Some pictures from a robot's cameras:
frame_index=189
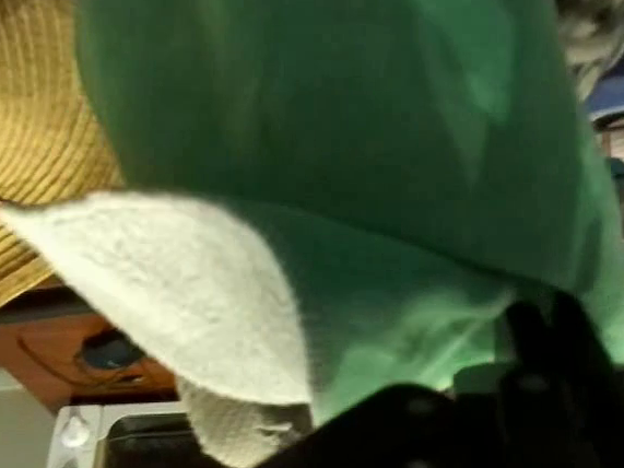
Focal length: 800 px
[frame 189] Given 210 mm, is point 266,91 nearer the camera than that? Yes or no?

yes

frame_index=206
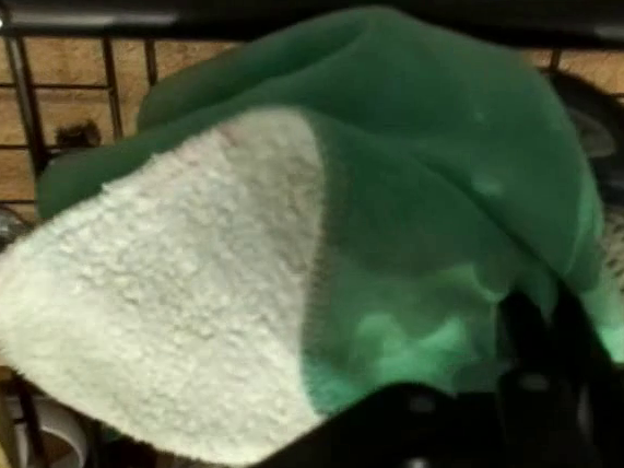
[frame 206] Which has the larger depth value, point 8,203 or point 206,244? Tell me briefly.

point 8,203

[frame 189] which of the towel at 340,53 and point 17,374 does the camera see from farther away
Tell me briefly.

I think point 17,374.

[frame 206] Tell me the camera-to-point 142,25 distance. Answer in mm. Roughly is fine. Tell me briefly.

The camera is 173 mm from point 142,25.

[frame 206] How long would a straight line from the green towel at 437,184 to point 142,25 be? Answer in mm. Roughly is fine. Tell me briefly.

Straight line: 70 mm.

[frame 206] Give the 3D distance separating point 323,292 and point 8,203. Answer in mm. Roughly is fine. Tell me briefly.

They're about 433 mm apart.

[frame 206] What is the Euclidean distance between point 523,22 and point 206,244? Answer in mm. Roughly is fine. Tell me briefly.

~85 mm

